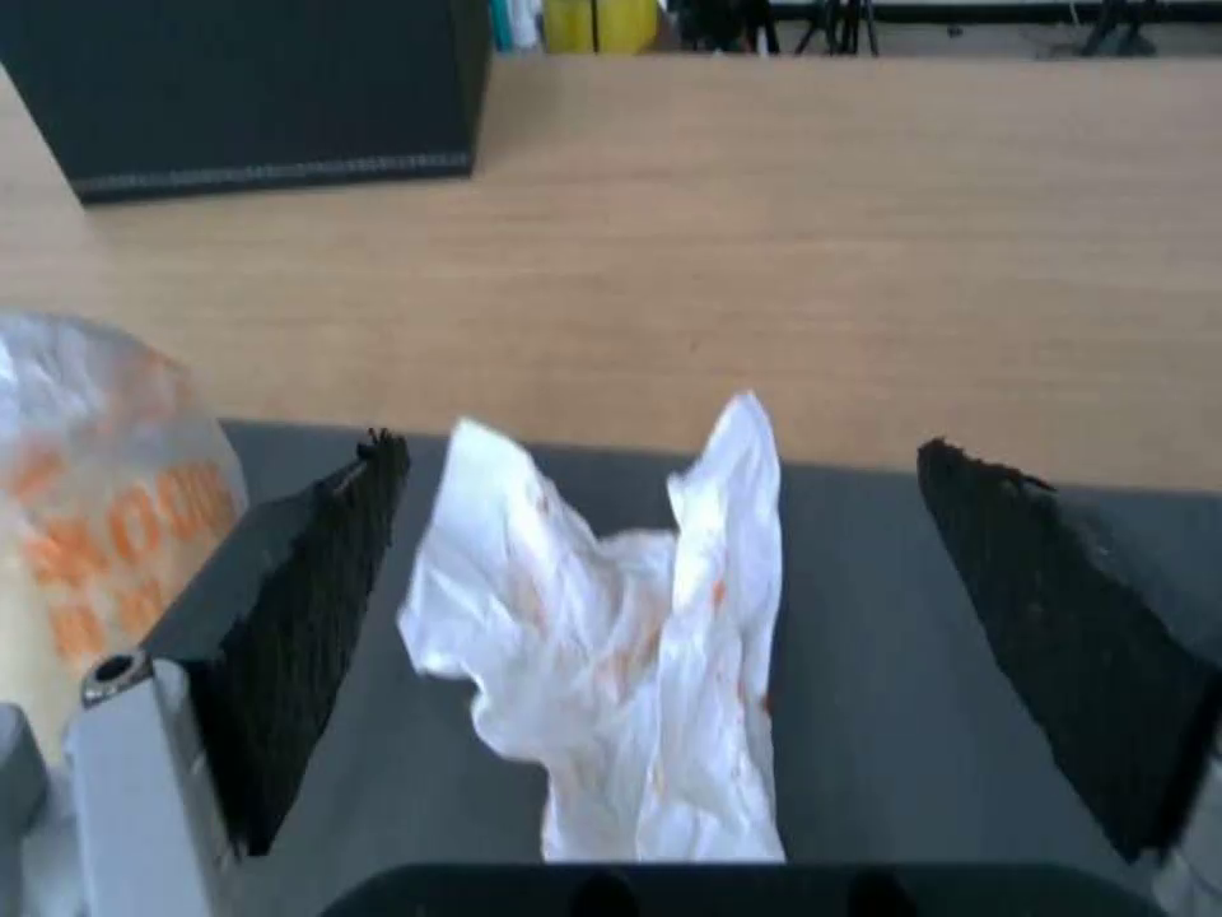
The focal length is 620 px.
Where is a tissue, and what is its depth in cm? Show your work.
Location: (611, 650)
Opposite edges: (400, 631), (774, 628)
Apparent size = √((774 − 400)² + (631 − 628)²) = 374 px
True size ≈ 9.8 cm
Distance from the camera = focal length × true size ÷ apparent size = 620 × 9.8 ÷ 374 = 16.2 cm
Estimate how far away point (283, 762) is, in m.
0.08
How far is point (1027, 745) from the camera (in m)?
0.16
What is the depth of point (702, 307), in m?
0.26
